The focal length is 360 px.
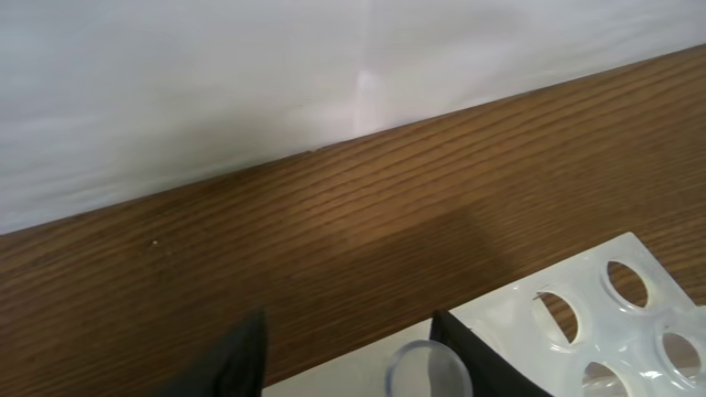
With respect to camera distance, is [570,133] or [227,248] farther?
[570,133]

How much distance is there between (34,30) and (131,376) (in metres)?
0.17

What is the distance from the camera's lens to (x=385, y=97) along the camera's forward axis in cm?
24.5

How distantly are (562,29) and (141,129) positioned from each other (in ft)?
0.94

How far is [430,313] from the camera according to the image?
20.3cm

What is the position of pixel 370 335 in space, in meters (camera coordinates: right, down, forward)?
(0.014, 0.075, 0.196)

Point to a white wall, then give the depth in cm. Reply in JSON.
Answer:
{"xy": [221, 76], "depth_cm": 18.7}

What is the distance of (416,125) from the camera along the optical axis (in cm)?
27.9

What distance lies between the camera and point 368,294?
208mm

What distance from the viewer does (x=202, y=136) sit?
0.709 ft

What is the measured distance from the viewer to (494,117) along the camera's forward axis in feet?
0.93

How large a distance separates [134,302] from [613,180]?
32.6 centimetres

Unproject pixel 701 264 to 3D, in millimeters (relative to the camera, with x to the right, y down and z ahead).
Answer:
(222, 40, 222)

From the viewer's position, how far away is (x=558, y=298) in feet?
0.38

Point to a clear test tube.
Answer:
(425,369)

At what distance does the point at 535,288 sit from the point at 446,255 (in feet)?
0.34

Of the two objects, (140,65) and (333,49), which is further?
(333,49)

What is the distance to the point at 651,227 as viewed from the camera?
235 millimetres

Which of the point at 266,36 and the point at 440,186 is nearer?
the point at 266,36
